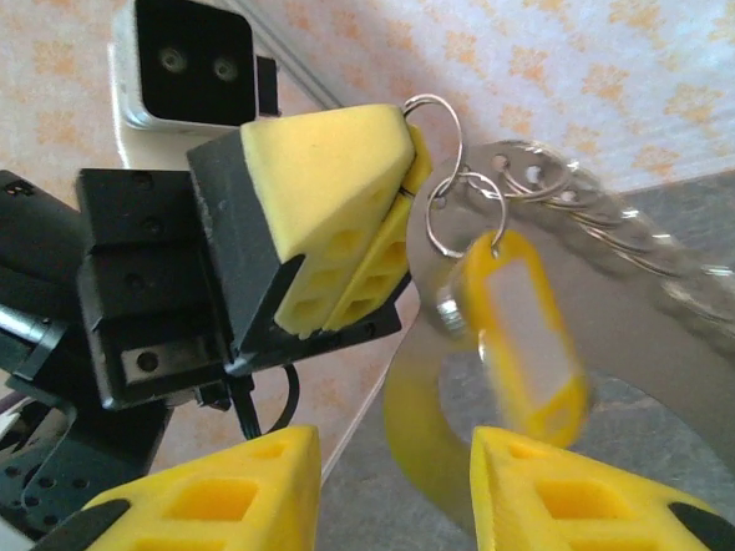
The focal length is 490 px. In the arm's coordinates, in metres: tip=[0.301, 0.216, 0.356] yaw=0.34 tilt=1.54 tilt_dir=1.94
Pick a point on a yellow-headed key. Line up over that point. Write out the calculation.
Yellow-headed key: pixel (522, 332)
Going straight down, the gripper lands: below the picture
Offset right in the picture ≈ 0.029 m
Offset up in the picture ≈ 0.017 m
Picture right, in the arm's axes = (cos(yaw), sin(yaw)) = (cos(0.34), sin(0.34)) = (0.943, 0.333)
Picture up, in the arm's axes = (-sin(yaw), cos(yaw)) = (-0.333, 0.943)
Move = offset right × picture right + offset up × picture up = 0.029 × (0.943, 0.333) + 0.017 × (-0.333, 0.943) = (0.022, 0.026) m
Target = tip + move = (0.301, 0.216) + (0.022, 0.026) = (0.323, 0.242) m
Distance to move = √(0.022² + 0.026²) = 0.034 m
Lined up before the move (within 0.02 m)? 0.034 ≥ 0.02, so no
